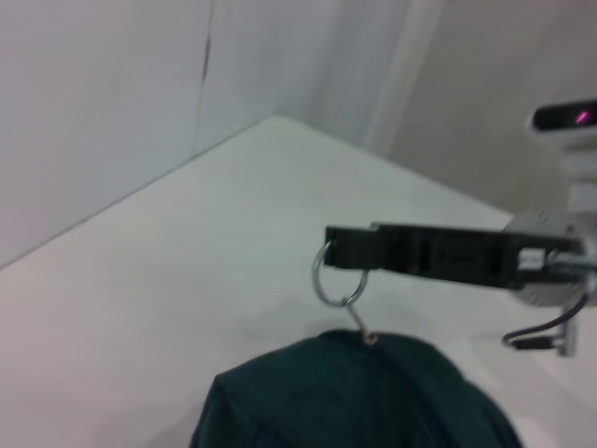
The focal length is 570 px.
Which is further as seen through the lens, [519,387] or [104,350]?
[519,387]

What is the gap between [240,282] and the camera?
1.740 feet

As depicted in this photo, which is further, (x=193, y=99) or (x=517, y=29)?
(x=517, y=29)

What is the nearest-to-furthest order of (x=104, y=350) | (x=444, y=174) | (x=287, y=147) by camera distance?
(x=104, y=350) → (x=287, y=147) → (x=444, y=174)

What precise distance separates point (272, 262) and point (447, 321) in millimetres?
181

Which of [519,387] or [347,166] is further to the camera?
[347,166]

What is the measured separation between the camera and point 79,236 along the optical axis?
52.8cm

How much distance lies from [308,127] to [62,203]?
1.306ft

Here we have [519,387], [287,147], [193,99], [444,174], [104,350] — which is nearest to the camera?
[104,350]

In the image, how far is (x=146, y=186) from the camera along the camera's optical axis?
61.1 centimetres

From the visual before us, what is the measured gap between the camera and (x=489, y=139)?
143.0 centimetres

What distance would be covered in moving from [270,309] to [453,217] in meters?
0.317

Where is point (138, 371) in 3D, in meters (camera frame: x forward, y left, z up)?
(0.428, 0.115, -0.108)

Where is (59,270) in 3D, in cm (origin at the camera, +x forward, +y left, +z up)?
(49.0, 19.9, -3.7)

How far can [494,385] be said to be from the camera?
0.509m

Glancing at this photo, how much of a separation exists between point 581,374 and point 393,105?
38.16 inches

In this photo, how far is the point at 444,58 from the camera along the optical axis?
1.357 m

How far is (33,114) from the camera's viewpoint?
0.422m

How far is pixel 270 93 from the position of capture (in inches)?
30.38

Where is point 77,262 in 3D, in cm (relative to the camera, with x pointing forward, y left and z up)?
(50.2, 18.8, -3.1)

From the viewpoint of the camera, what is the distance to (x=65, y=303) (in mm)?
463

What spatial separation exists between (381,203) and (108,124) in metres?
0.340

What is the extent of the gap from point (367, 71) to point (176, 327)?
78.0cm
